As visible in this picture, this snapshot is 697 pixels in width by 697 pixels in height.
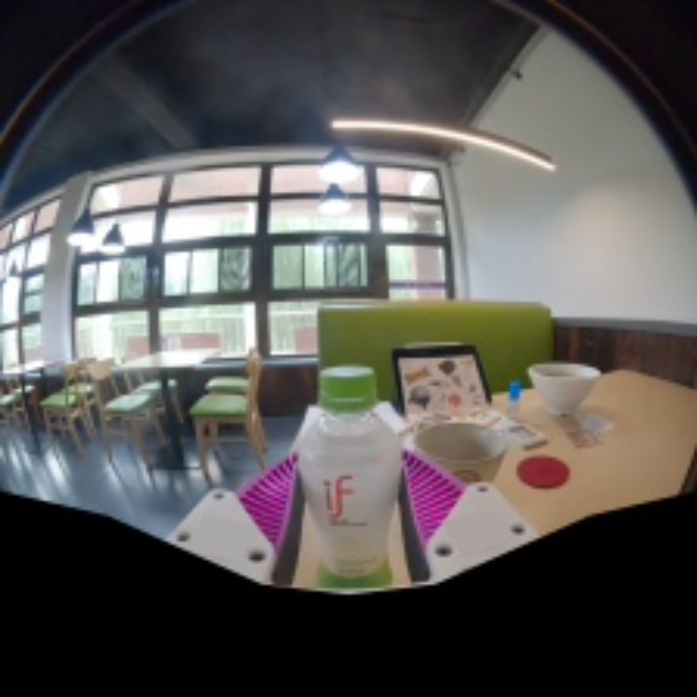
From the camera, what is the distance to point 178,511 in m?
1.176

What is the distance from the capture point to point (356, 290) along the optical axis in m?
3.147

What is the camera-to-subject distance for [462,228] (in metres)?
2.923

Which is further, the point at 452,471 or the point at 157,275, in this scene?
the point at 157,275

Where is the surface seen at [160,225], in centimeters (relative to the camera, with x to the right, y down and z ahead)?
(-227.3, -146.8, 242.6)

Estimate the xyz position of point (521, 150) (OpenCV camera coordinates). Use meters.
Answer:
(0.867, -0.989, 0.860)

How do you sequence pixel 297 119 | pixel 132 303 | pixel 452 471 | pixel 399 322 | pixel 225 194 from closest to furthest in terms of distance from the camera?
pixel 452 471 → pixel 399 322 → pixel 297 119 → pixel 132 303 → pixel 225 194

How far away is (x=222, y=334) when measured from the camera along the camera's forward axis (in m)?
2.973

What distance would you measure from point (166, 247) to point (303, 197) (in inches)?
70.08

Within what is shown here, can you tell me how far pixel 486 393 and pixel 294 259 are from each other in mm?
2813

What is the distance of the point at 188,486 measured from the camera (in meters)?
1.459

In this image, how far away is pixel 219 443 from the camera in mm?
2208

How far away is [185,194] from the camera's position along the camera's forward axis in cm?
251.9

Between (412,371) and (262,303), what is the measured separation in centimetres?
267.1

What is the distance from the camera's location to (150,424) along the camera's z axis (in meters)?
2.322

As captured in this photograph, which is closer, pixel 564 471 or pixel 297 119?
pixel 564 471

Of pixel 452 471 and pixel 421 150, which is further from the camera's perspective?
pixel 421 150

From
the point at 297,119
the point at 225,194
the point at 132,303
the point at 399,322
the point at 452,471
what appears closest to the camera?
the point at 452,471

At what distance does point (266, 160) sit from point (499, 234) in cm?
286.4

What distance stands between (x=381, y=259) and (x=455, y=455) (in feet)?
10.024

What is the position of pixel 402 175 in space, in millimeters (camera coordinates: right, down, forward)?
(728, -2314, 3094)

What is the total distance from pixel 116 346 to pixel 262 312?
2.031 meters

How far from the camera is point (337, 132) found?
8.039ft
